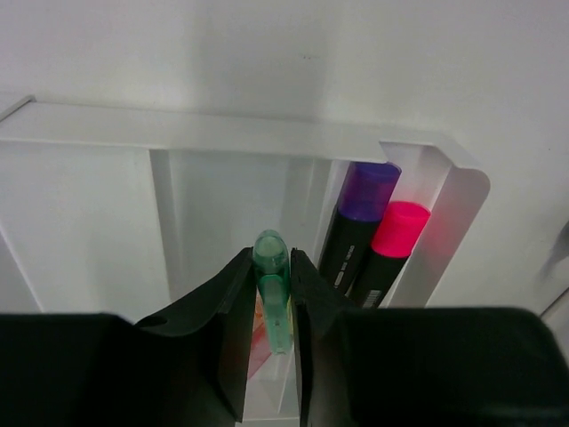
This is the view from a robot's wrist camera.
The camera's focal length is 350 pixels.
How far should the end effector advance along its axis to be level with the white tray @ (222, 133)? Give it in cm. Just the number.
4.6
What is the depth gap between the gripper fingertips and the pink-capped marker @ (394, 238), along the approach direction only? Give it in cm. Just the number.
4.0
How far away does the purple-capped marker @ (360, 218) sit from the point where this was shot? Give it in cm. Just the number.
19.6
Say how far the tool tip is from the green highlighter. Give it in cm. Just the number.
2.8
Which way, and how far, should the hand shift sideways to be centered on the white tray? Give it in cm. Just the number. Count right as positive.
-2.2
Measure the sideways offset of the pink-capped marker @ (394, 238) from the jaws. Give it in cm. Just the number. Use signs: + is right.
+7.0
How far is the purple-capped marker @ (360, 218) laterally from where the fingertips are? Give it in cm. Just the number. Count right as positive.
+4.8
